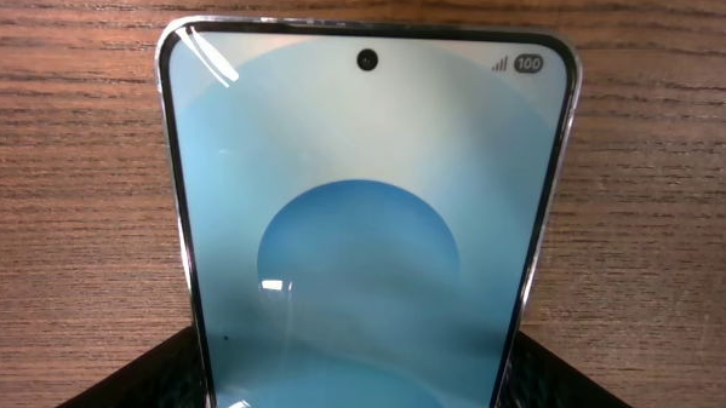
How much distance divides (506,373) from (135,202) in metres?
0.09

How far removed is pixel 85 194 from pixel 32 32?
0.03 metres

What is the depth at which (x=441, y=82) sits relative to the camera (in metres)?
0.07

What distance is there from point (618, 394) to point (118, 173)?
13.6 cm

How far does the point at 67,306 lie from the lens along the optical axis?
0.302ft

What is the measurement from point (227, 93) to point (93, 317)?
0.07 m

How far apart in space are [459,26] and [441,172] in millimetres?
26

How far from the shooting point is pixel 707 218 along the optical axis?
87mm

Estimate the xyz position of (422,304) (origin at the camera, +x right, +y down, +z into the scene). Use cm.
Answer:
(1.2, 2.1, 8.2)

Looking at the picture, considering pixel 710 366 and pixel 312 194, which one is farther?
pixel 710 366

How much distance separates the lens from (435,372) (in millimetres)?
88

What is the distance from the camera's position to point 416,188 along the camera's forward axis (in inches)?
2.93

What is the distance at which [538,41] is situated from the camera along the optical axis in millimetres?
68

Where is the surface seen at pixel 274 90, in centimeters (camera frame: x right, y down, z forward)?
(-1.5, -2.0, 6.8)

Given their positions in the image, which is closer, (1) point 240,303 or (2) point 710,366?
(1) point 240,303

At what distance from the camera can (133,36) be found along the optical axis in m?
0.07

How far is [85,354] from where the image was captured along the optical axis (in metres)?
0.10

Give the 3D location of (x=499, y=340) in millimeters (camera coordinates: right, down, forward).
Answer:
(30, 30, 86)

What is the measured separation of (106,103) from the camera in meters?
0.07

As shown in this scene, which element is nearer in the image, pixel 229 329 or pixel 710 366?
pixel 229 329
